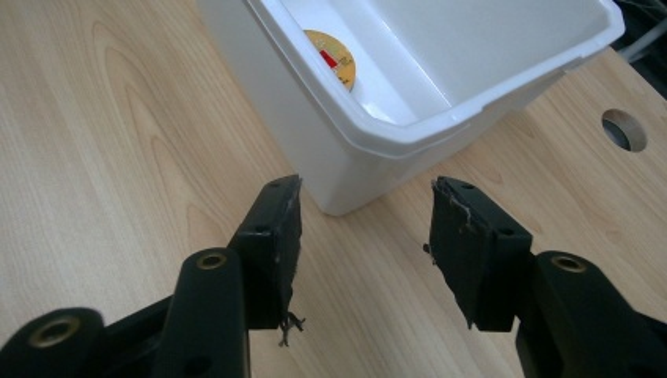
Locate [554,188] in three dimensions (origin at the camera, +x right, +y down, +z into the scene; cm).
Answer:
(19.1, 0.0, 29.3)

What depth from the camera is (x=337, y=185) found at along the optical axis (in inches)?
7.60

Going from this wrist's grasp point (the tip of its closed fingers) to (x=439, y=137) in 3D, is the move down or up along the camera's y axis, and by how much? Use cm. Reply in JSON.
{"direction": "up", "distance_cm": 2.7}

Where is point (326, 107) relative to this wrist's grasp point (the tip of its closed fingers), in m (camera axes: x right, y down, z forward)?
(-0.011, -0.038, 0.021)

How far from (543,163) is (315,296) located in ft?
0.76

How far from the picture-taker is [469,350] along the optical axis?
0.23 meters

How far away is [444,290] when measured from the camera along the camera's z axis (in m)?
0.24

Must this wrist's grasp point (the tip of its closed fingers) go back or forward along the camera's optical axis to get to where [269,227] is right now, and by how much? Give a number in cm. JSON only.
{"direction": "back", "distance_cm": 3.6}

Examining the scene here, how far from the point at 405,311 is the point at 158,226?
0.17 meters

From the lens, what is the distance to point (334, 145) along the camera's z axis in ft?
0.55

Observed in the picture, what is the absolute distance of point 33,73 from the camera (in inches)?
9.59

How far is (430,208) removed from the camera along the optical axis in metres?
0.26

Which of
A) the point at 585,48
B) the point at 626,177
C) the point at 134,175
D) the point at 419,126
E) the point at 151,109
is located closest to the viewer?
the point at 419,126

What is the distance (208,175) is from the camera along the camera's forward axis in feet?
0.78

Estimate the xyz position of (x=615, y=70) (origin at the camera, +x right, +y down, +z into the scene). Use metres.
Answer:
(0.308, -0.129, 0.370)

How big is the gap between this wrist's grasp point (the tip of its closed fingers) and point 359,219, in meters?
0.14

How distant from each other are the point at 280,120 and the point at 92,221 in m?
0.14

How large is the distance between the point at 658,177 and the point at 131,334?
1.396 ft

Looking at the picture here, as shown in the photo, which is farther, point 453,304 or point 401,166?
point 453,304

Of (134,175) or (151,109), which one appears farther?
(151,109)

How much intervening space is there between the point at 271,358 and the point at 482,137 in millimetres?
241

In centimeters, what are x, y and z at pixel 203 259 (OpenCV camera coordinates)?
(-2.7, 1.5, 7.1)

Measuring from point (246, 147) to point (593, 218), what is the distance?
0.29m

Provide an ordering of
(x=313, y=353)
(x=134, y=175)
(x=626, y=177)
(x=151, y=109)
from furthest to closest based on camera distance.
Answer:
(x=626, y=177) → (x=151, y=109) → (x=134, y=175) → (x=313, y=353)

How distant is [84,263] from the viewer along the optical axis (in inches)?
8.00

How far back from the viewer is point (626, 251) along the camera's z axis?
0.28 metres

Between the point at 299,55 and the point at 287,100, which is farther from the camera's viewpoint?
the point at 287,100
